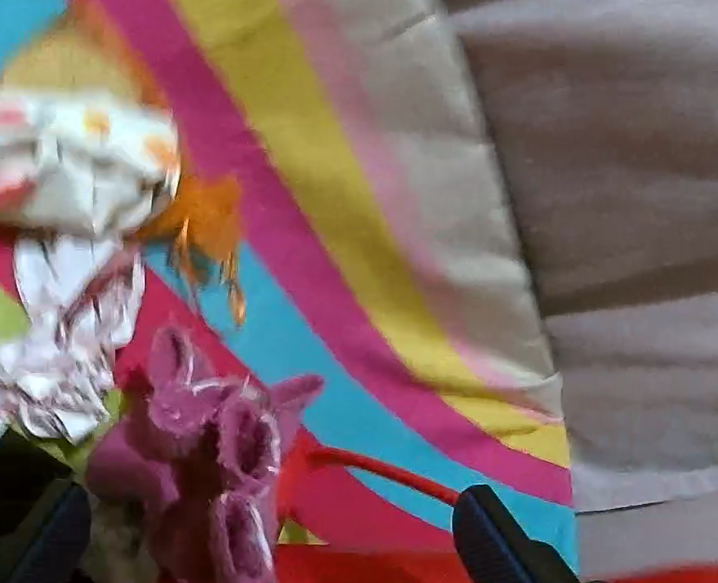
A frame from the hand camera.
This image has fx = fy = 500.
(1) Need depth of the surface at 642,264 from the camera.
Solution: Roughly 35.7 centimeters from the viewpoint.
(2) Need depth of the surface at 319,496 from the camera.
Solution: Roughly 31.0 centimeters from the viewpoint.
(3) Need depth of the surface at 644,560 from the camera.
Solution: Roughly 50.0 centimeters from the viewpoint.
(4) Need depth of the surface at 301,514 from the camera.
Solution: Roughly 28.5 centimeters from the viewpoint.
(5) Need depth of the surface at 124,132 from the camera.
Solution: Roughly 17.2 centimeters from the viewpoint.
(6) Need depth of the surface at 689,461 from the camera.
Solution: Roughly 44.0 centimeters from the viewpoint.
